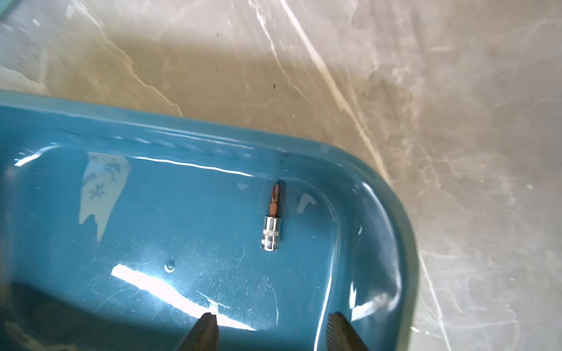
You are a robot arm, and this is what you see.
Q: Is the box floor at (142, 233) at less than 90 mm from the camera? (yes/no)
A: no
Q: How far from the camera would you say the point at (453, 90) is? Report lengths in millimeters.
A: Roughly 161 mm from the viewpoint.
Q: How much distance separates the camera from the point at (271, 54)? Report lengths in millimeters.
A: It's roughly 156 mm from the lens.
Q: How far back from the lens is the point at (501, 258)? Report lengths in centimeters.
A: Roughly 16.5 cm from the viewpoint.
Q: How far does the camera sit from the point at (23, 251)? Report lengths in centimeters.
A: Looks like 14.9 cm.
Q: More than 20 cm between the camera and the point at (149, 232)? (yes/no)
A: no
